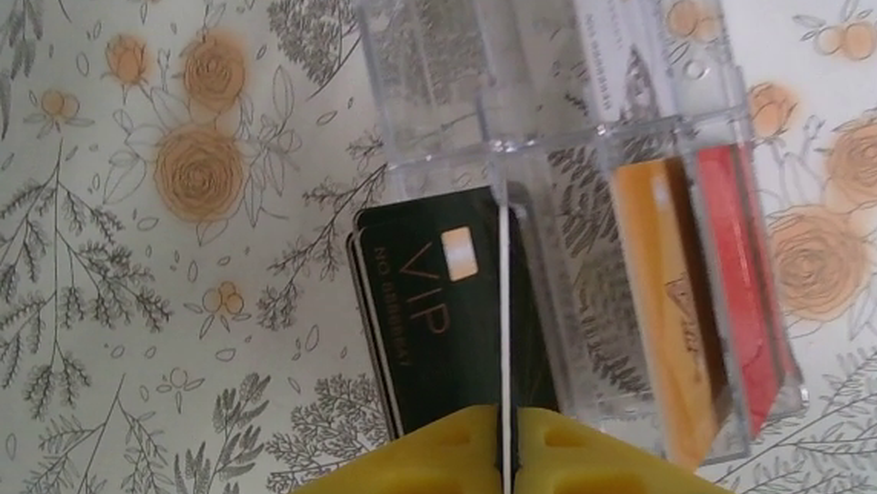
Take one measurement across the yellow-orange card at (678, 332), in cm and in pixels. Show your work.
Real span ≈ 8.1 cm
Endpoints: (645, 163), (703, 457)
Span in pixels = sqrt((703 - 645)^2 + (457 - 163)^2) = 300 px
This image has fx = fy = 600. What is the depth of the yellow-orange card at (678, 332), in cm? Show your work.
Distance = focal length * real span / span in pixels = 600 * 8.1 / 300 = 16.2 cm
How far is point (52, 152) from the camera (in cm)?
25.1
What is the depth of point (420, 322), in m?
0.125
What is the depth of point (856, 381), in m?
0.215
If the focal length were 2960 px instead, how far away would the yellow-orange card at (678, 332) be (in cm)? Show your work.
Distance = focal length * real span / span in pixels = 2960 * 8.1 / 300 = 79.9 cm
